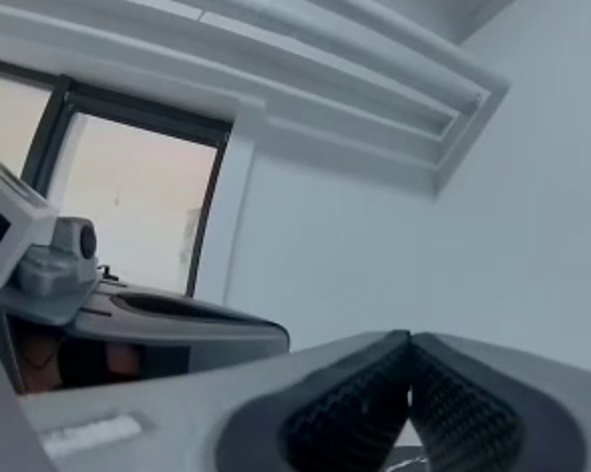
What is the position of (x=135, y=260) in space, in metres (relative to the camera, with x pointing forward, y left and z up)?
(1.579, 0.805, -0.131)

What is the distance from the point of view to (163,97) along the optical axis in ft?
4.930

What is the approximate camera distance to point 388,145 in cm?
151.1

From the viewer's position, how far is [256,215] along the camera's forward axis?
1368mm

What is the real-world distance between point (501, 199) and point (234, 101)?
4.197ft

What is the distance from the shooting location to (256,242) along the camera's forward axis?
1357mm

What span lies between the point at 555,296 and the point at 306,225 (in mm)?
1037

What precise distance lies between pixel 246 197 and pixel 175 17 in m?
0.849

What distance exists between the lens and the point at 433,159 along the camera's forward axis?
155.2cm

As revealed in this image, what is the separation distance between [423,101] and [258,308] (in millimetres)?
1301

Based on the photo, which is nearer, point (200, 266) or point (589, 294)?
point (589, 294)

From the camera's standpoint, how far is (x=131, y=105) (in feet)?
5.064

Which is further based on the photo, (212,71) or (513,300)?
(212,71)

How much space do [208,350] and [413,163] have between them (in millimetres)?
1603

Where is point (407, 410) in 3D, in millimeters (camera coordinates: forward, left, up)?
(98, -35, -64)

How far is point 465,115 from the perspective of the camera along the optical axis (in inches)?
52.14

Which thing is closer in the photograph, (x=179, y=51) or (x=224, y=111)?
(x=179, y=51)

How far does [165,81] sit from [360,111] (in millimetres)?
963

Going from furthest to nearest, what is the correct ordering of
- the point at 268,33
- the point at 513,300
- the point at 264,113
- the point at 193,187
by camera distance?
the point at 193,187, the point at 264,113, the point at 268,33, the point at 513,300

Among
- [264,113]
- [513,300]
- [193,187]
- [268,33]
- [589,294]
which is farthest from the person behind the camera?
[193,187]

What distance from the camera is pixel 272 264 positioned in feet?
4.458

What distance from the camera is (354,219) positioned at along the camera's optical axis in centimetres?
143.7

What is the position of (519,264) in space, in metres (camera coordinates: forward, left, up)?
(0.896, -0.785, -0.129)
